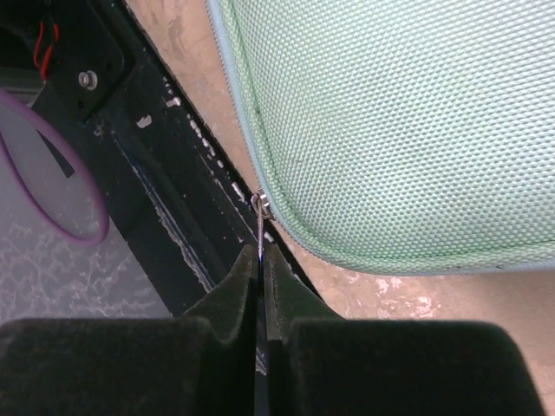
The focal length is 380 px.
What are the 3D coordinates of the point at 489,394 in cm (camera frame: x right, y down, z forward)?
(1.7, 1.5, 3.1)

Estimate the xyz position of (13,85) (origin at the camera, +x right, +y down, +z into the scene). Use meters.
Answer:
(-0.220, -0.102, 0.305)

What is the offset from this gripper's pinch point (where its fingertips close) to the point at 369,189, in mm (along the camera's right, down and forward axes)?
(35, -23, -33)

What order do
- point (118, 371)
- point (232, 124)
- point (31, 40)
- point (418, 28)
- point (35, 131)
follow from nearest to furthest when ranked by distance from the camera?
point (118, 371) < point (418, 28) < point (232, 124) < point (31, 40) < point (35, 131)

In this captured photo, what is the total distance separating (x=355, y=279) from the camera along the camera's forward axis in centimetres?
23.0

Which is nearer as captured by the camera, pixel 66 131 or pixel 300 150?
pixel 300 150

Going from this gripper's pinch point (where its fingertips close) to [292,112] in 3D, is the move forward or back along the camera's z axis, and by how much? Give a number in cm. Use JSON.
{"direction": "back", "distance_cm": 2.7}

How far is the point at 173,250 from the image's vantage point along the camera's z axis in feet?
0.90

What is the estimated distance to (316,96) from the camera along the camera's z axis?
4.67 inches

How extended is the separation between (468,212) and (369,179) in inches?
1.13

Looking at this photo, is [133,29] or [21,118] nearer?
[133,29]

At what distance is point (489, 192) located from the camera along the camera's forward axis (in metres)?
0.10

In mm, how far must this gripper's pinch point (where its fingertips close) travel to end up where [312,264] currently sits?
96

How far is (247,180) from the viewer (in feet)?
0.80

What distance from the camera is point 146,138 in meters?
0.27

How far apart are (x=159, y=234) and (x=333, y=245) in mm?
185

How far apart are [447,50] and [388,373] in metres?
0.10

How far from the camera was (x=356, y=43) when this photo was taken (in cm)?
11.2

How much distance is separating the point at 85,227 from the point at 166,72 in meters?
0.15

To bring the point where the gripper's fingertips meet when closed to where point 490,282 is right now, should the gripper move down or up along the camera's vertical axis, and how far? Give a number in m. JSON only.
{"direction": "down", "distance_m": 0.022}

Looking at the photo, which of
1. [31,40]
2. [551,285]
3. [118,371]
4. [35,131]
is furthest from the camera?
[35,131]

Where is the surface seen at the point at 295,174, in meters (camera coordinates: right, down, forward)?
(0.006, -0.011, 0.126)

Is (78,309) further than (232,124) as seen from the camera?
Yes

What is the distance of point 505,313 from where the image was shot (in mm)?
199

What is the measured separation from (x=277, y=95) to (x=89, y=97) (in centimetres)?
20.5

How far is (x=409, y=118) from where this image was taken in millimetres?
109

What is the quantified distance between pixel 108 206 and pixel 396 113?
247 millimetres
